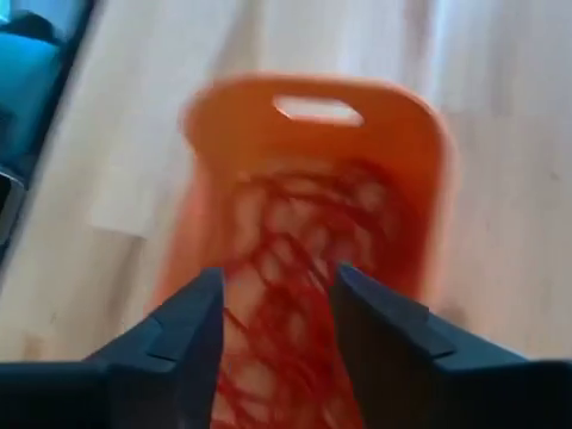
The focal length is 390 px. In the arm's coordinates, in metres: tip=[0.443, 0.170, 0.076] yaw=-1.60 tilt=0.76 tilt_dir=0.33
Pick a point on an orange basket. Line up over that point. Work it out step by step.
Orange basket: pixel (353, 174)
Going straight down, the gripper lands at: (320, 308)
Gap right in the picture ≈ 0.020 m
Gap up in the picture ≈ 0.062 m
Picture right, in the arm's axes = (cos(yaw), sin(yaw)) = (cos(-1.60), sin(-1.60)) = (-0.029, -1.000)
Picture up, in the arm's axes = (-sin(yaw), cos(yaw)) = (1.000, -0.029)
Move = gap right × picture right + gap up × picture up = 0.020 × (-0.029, -1.000) + 0.062 × (1.000, -0.029) = (0.061, -0.022) m
New position = tip + move = (0.443, 0.170) + (0.061, -0.022) = (0.504, 0.148) m
Distance to move = √(0.061² + (-0.022)²) = 0.065 m
Lined up to begin with (within 0.02 m)? 0.065 ≥ 0.02, so no
